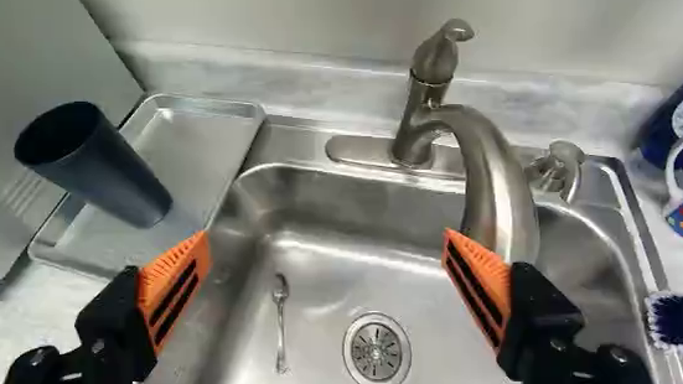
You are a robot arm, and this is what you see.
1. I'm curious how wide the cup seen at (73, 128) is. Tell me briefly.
Somewhere near 8.3cm.
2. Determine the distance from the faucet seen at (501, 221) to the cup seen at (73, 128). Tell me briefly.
Roughly 44.1cm.
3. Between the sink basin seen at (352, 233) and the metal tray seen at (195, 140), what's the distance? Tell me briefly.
Close to 33.8cm.
